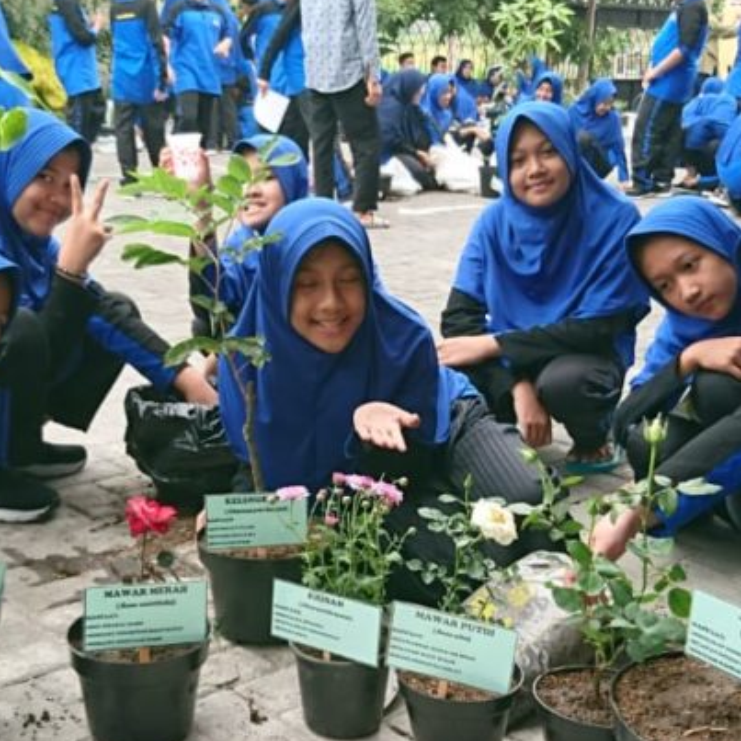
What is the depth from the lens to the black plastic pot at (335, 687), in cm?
236.7
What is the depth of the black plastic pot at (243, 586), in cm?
270.3
